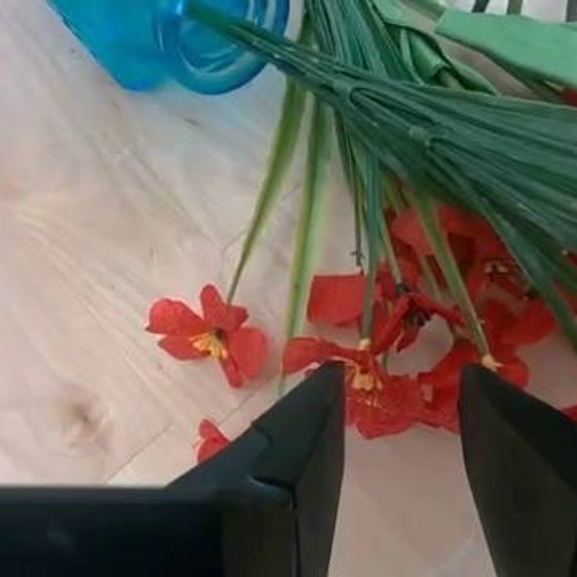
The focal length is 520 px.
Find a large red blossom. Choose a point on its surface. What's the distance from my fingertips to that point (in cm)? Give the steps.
Where the fingertips would meet: pixel (404, 380), depth ≈ 10.9 cm
Large red blossom: pixel (202, 335), depth ≈ 16.2 cm
Forward = object depth - fingertip depth = 16.2 - 10.9 = 5.3 cm
Right of the fingertips ≈ -5.8 cm
Down from the fingertips ≈ -0.5 cm
Total distance = √(forward² + right² + down²) = √(5.3² + (-5.8)² + (-0.5)²) = 7.9 cm
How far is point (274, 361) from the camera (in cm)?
16.5
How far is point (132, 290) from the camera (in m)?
0.174
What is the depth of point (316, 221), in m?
0.175
